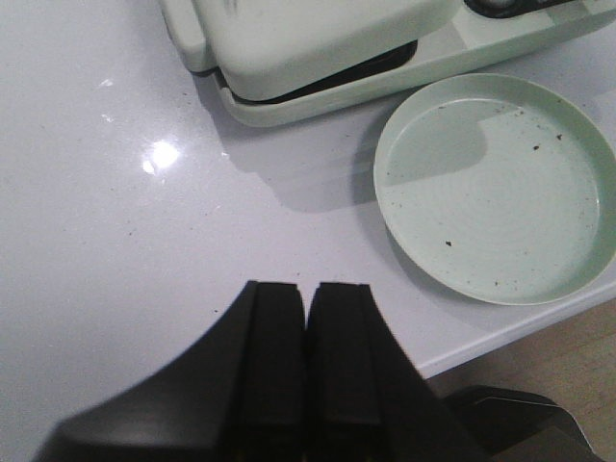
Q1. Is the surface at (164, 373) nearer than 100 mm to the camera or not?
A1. yes

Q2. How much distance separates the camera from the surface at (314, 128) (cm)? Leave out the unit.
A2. 38

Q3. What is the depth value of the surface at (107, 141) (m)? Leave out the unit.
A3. 0.37

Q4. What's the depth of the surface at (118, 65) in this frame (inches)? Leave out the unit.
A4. 16

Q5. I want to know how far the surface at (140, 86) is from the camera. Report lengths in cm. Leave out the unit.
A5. 39

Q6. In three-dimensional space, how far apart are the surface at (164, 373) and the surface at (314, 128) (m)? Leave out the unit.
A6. 0.32

